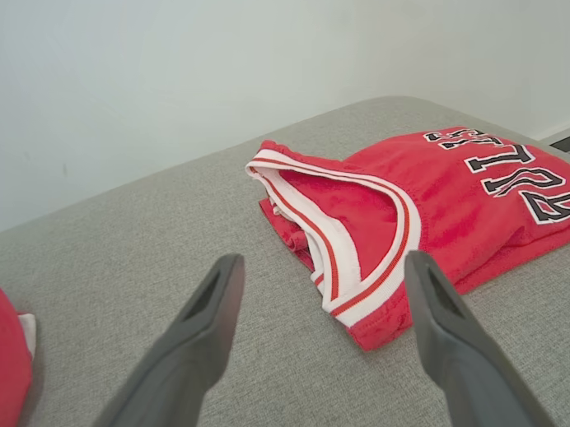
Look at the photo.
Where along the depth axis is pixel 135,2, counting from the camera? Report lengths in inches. 22.6in
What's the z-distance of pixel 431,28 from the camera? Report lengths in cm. 66.6cm
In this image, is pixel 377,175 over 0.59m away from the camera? No
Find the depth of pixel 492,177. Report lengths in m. 0.260m
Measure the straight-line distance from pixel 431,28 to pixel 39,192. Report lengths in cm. 66.3cm
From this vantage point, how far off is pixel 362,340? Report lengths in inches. 7.3in
